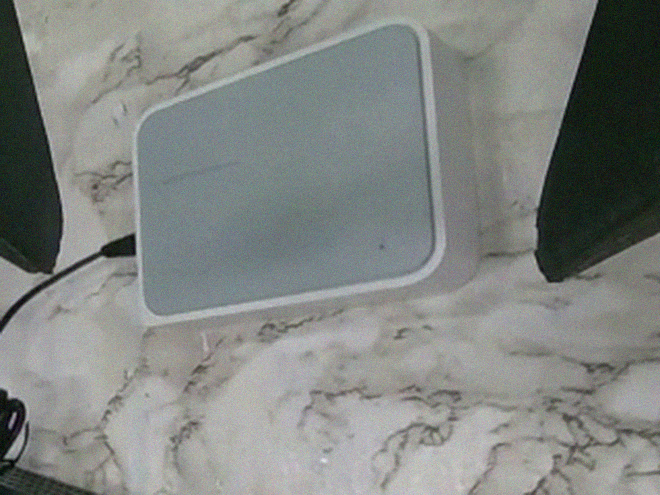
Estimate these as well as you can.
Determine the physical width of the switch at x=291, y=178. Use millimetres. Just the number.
71

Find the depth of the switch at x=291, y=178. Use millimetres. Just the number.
220

